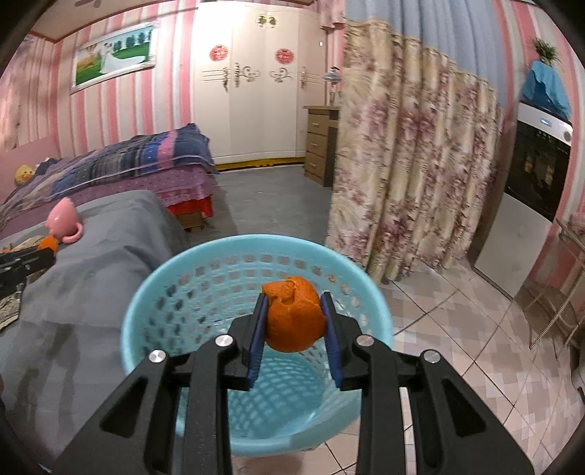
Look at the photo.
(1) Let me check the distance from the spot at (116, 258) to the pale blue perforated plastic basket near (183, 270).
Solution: 0.110 m
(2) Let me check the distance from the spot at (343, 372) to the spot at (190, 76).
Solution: 3.227 m
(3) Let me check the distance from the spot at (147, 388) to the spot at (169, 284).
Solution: 0.208 m
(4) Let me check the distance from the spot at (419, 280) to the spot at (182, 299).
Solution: 1.016 m
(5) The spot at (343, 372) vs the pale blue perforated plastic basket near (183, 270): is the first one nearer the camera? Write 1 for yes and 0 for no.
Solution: 1
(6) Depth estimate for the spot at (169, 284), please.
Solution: 0.229 m
